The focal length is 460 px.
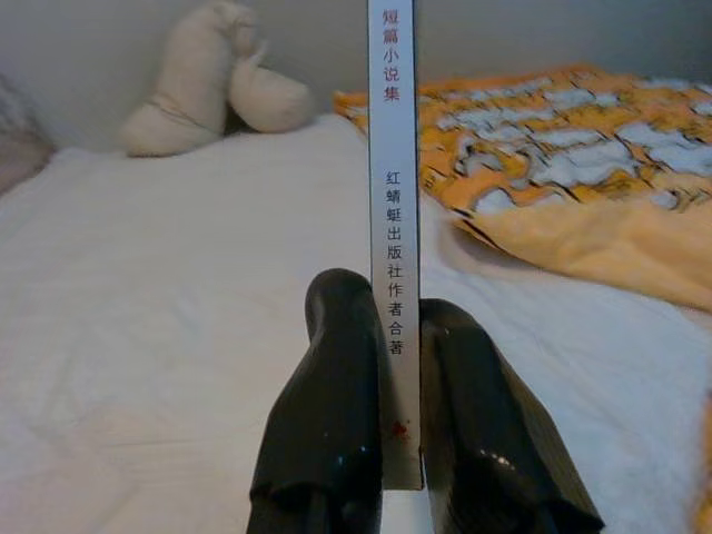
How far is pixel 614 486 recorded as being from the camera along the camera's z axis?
0.894 feet

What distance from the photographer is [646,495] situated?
0.881 feet

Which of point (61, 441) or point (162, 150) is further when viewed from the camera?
point (162, 150)

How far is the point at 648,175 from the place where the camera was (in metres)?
0.612

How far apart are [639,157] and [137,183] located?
2.903 feet

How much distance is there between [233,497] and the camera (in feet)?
0.947

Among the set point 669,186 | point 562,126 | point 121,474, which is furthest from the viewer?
point 562,126

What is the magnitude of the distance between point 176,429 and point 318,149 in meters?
0.690

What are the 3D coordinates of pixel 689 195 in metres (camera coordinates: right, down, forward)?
(0.343, -0.077, 0.465)

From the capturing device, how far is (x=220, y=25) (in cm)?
100.6

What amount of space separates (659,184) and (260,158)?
68.7 cm

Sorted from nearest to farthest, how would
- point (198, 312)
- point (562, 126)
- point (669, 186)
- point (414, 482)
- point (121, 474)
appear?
point (414, 482)
point (121, 474)
point (198, 312)
point (669, 186)
point (562, 126)

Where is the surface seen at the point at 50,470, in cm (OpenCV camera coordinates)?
(-22.1, 14.4, 32.3)

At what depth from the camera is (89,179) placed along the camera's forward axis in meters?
0.957

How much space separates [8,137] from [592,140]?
1.248 m

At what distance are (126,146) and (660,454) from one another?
1.136 m

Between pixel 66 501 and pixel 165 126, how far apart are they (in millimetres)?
900

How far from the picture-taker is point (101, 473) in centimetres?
31.5

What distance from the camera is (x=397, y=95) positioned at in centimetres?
7.9

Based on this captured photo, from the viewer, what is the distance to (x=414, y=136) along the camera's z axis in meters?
0.079

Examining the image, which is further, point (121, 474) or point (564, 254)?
point (564, 254)

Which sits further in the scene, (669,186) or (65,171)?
(65,171)

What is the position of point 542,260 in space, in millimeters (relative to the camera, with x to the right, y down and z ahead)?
(183, -8, 451)
